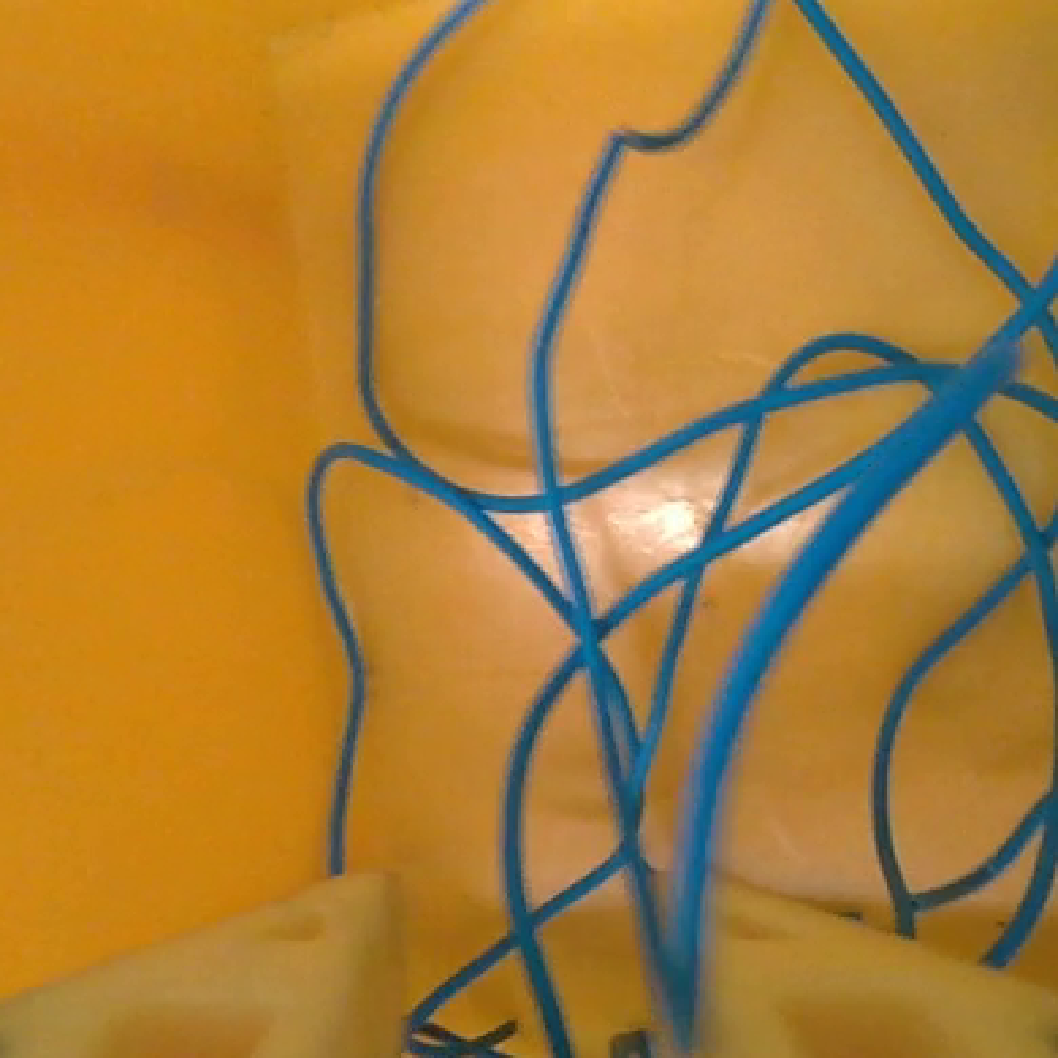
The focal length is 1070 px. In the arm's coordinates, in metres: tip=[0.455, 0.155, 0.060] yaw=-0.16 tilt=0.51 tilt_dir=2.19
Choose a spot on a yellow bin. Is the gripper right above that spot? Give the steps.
Yellow bin: at (12, 123)
Going straight down, the gripper lands at: (644, 782)
Gap right in the image ≈ -0.047 m
Gap up in the image ≈ 0.071 m
Image right, in the arm's axes = (cos(yaw), sin(yaw)) = (cos(-0.16), sin(-0.16)) = (0.987, -0.159)
Image up, in the arm's axes = (-sin(yaw), cos(yaw)) = (0.159, 0.987)
Move = gap right × image right + gap up × image up = -0.047 × (0.987, -0.159) + 0.071 × (0.159, 0.987) = (-0.035, 0.078) m
Target = tip + move = (0.455, 0.155) + (-0.035, 0.078) = (0.420, 0.233) m
Length of the move = √((-0.035)² + 0.078²) = 0.085 m
Lined up (within 0.02 m)? 0.085 ≥ 0.02, so no
